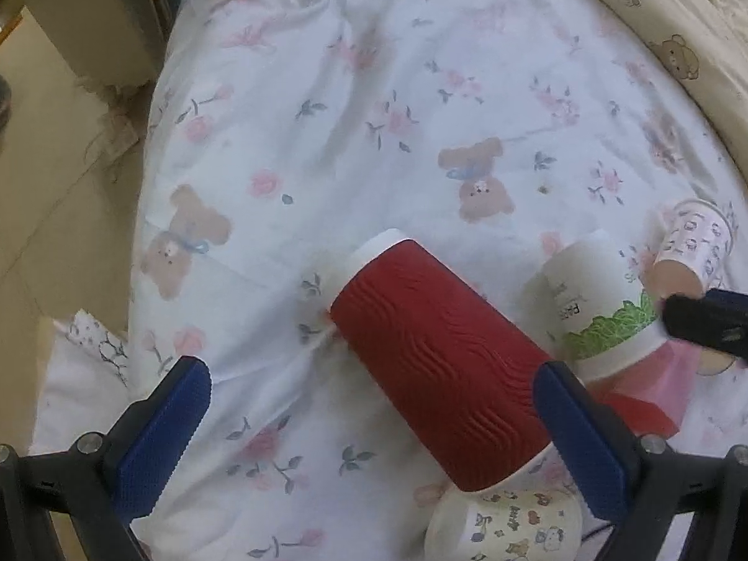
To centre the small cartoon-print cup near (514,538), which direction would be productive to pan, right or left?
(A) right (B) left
(A) right
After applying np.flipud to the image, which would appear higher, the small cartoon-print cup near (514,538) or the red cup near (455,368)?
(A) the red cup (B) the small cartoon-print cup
(B) the small cartoon-print cup
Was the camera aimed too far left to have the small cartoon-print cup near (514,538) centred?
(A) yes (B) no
(A) yes
